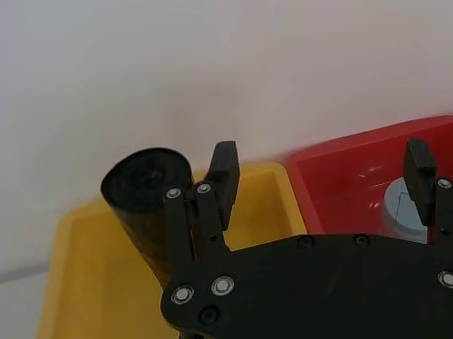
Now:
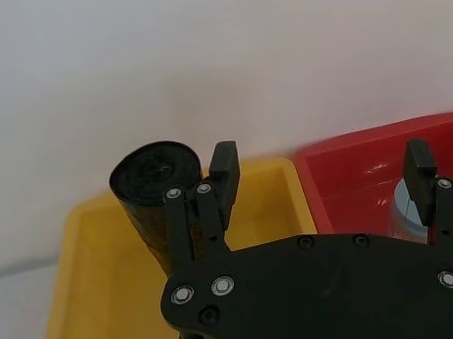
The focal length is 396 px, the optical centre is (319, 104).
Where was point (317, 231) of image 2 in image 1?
[309, 235]
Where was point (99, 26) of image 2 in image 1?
[90, 33]
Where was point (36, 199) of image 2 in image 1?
[27, 206]
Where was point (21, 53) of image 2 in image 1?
[11, 61]
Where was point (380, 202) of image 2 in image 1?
[372, 205]
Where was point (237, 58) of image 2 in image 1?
[228, 64]
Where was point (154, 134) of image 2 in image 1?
[145, 140]
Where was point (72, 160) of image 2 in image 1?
[63, 166]
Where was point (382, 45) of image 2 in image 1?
[372, 50]
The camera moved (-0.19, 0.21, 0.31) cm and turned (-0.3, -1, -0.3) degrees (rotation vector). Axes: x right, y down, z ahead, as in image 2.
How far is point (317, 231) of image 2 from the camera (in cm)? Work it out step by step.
Same point in image 1: (309, 235)
Lens distortion: small
Without the rotation = (309, 235) rotated by (0.3, 1, 0.3) degrees = (315, 233)
Disparity in x = 315 - 317 = -2 px, too small to triangulate
Depth ~ 28.3 cm
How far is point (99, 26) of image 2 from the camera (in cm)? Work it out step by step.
Same point in image 1: (90, 33)
Lens distortion: small
Without the rotation = (90, 33) rotated by (0.3, 1, 0.3) degrees = (99, 30)
Disparity in y = 30 - 26 = 4 px, too small to triangulate
Depth ~ 24.0 cm
